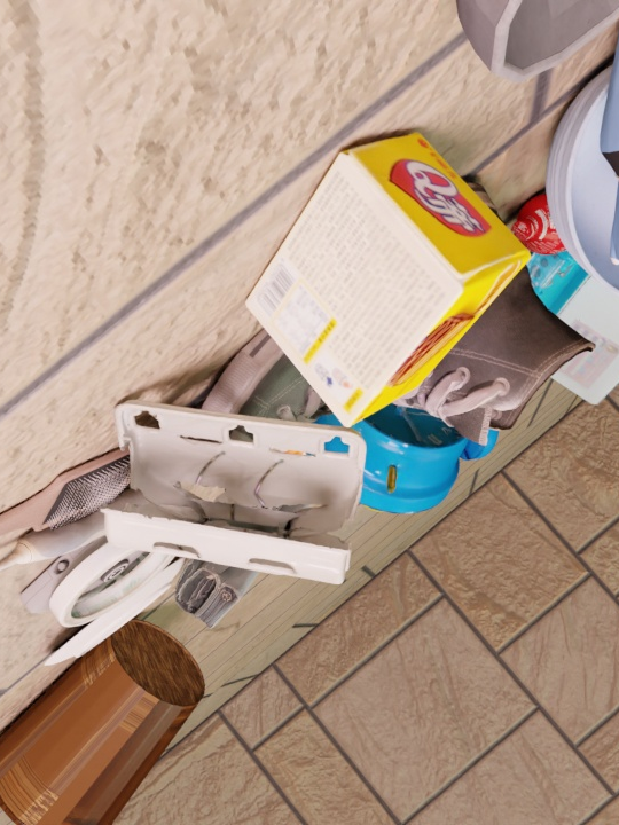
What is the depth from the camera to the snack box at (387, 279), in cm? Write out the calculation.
Edges: (289, 359), (471, 186)
Actual size parallel to the image plane ≈ 11.6 cm
Size in pixels = √((471 − 289)² + (359 − 186)²) = 251 px
Focal length ≈ 1050 px
Depth = focal length × actual size / size in pixels = 1050 × 11.6 / 251 = 48.5 cm
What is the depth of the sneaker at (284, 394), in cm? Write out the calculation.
Edges: (199, 407), (563, 322)
Actual size parallel to the image plane ≈ 21.2 cm
Size in pixels = √((563 − 199)² + (407 − 322)²) = 374 px
Depth = focal length × actual size / size in pixels = 1050 × 21.2 / 374 = 59.5 cm
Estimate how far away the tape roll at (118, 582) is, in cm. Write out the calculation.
Edges: (63, 625), (170, 555)
Actual size parallel to the image plane ≈ 8.1 cm
Size in pixels = √((170 − 63)² + (625 − 555)²) = 128 px
Depth = focal length × actual size / size in pixels = 1050 × 8.1 / 128 = 66.4 cm
